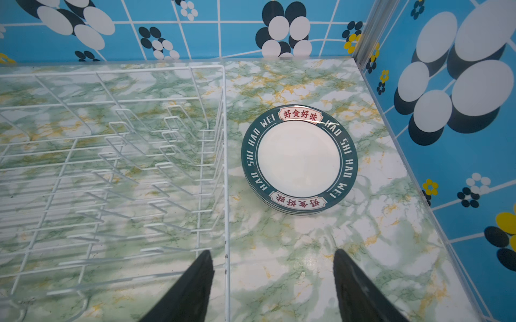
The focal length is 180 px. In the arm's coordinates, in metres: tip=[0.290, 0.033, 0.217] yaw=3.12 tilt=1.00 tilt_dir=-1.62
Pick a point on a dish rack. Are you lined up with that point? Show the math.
Dish rack: pixel (113, 143)
Spot straight below the gripper: (263, 266)
Error right in the picture: about -0.299 m
Error up in the picture: about 0.197 m
Picture right, in the arm's axes = (cos(yaw), sin(yaw)) = (cos(3.12), sin(3.12)) = (-1.000, 0.022)
Picture up, in the arm's axes = (-sin(yaw), cos(yaw)) = (-0.022, -1.000)
Move = error right * picture right + error up * picture up = -0.299 * (-1.000, 0.022) + 0.197 * (-0.022, -1.000) = (0.295, -0.204) m
New position = tip + move = (0.290, 0.033) + (0.295, -0.204) = (0.585, -0.171) m
Distance to move = sqrt(0.295^2 + (-0.204)^2) = 0.359 m
Lined up (within 0.02 m)? 0.359 >= 0.02, so no
